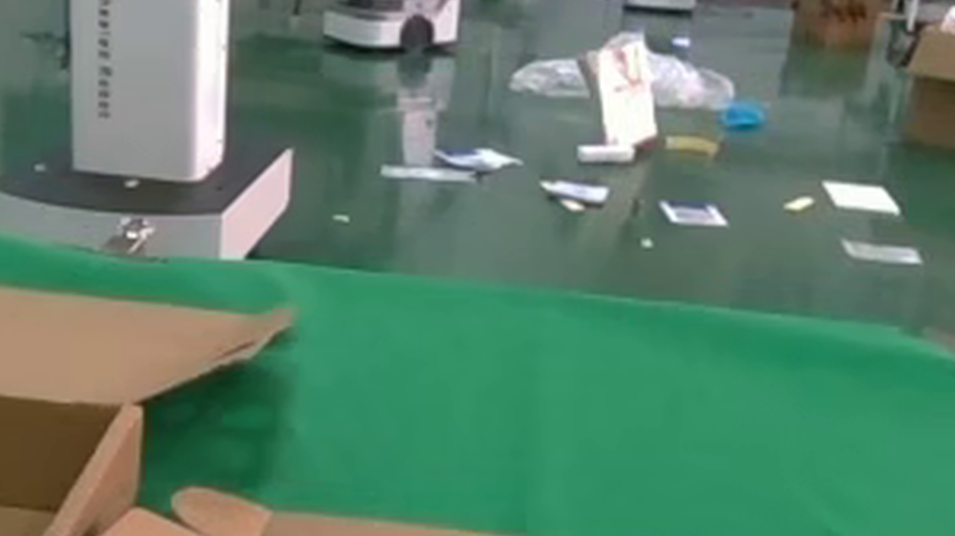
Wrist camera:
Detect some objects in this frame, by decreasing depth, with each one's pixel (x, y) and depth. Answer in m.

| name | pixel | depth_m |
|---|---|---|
| clear plastic bag | [537, 77] | 5.210 |
| clear plastic bag | [674, 80] | 4.793 |

